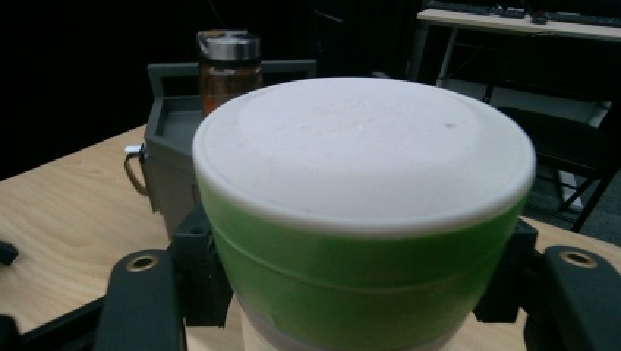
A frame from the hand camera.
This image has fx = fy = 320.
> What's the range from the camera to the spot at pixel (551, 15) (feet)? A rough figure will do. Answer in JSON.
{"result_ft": 5}
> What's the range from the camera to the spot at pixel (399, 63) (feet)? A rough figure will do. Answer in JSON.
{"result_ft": 7}
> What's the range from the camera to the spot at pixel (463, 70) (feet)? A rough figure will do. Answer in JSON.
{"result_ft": 6}
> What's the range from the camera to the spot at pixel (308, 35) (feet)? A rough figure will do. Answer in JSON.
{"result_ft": 6}
